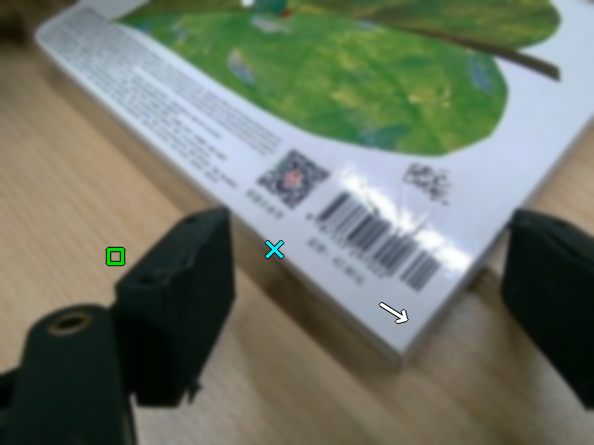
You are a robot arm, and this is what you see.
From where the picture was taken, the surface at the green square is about 12.6cm away.
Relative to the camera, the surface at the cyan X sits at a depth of 9.7cm.
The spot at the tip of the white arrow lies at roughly 8.2cm from the camera.
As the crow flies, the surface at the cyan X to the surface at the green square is 5.6cm.
